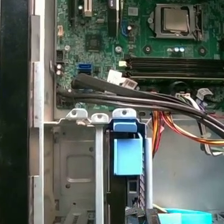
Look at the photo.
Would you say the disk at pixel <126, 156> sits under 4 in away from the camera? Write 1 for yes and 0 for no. 0
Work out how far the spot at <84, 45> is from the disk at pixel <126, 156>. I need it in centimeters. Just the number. 19.4
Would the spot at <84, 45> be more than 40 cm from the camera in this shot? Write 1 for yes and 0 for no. 0
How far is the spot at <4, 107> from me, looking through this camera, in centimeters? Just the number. 15.9
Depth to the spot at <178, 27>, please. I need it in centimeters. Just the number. 32.3
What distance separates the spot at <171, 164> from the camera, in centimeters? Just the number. 33.3
